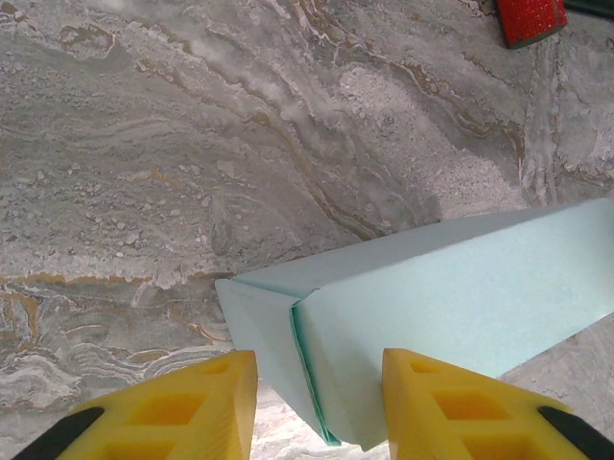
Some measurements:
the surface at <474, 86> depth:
27.6 cm
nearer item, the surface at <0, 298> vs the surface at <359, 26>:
The surface at <0, 298>
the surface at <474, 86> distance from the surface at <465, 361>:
23.0 cm
